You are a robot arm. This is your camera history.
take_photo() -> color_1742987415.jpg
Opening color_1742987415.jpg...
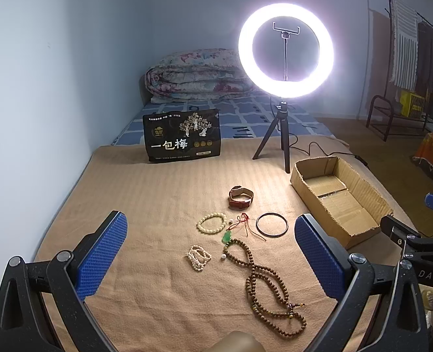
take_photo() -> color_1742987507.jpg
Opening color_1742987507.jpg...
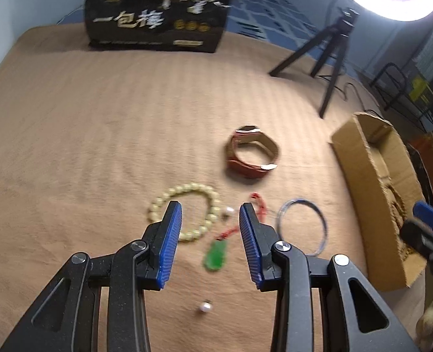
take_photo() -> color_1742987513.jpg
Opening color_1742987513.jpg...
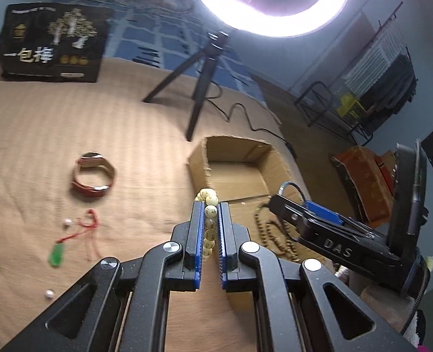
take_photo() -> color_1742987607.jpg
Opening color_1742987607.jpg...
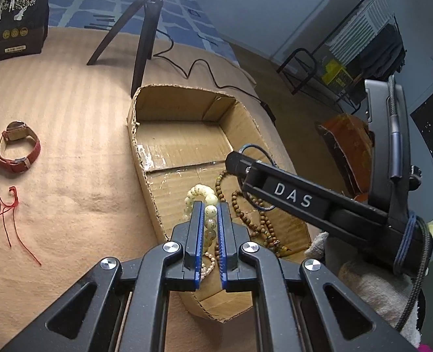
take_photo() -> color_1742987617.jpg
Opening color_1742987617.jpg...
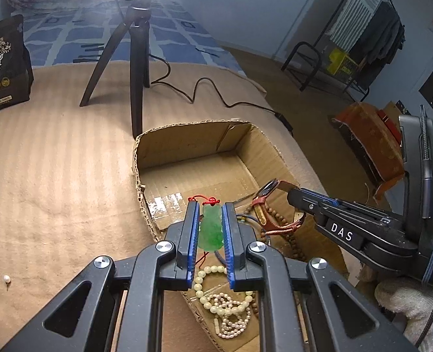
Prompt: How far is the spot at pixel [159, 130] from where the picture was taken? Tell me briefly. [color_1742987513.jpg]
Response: About 34.2 centimeters from the camera.

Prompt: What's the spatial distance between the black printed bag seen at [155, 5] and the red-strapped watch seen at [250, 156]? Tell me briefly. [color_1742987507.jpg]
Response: About 26.6 centimeters apart.

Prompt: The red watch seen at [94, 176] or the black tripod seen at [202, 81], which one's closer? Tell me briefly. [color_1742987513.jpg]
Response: The red watch, I think.

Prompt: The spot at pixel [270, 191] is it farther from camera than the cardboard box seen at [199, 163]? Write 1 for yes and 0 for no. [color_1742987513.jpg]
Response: 1

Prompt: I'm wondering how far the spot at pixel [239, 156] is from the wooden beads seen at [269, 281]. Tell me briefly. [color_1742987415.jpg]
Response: Just about 41.5 centimeters.

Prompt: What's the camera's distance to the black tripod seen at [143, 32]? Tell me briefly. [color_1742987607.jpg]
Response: Maybe 21.7 centimeters.

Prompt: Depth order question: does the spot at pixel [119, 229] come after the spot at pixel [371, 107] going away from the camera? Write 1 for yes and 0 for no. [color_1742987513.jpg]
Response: 0

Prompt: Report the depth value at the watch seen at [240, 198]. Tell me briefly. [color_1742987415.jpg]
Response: Its depth is about 48.7 centimeters.

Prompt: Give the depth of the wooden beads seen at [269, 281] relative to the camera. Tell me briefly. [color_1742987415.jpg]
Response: The depth is 30.9 centimeters.

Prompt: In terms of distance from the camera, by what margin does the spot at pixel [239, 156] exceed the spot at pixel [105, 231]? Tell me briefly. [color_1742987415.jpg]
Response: Close to 55.6 centimeters.

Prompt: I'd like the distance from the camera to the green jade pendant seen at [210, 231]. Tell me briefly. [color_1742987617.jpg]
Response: Depth: 11.8 centimeters.

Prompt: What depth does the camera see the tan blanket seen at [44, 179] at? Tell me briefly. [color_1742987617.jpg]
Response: Depth: 17.5 centimeters.

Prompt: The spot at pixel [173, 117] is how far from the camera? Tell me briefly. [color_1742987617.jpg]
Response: The spot at pixel [173, 117] sits about 30.9 centimeters away.

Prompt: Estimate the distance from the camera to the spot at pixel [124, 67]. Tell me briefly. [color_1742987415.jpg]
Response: Maybe 86.4 centimeters.

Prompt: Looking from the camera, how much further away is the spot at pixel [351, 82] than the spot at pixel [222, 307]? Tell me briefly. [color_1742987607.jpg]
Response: 154.1 centimeters farther.

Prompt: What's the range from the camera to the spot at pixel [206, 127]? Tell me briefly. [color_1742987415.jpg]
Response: Looks like 60.1 centimeters.

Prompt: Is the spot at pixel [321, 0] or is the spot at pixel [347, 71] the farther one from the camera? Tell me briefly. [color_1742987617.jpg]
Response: The spot at pixel [347, 71] lies farther out.

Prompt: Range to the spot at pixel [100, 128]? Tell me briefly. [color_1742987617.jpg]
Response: About 24.5 centimeters from the camera.

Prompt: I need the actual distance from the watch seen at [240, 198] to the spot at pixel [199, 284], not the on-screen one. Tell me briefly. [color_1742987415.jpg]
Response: Roughly 23.6 centimeters.

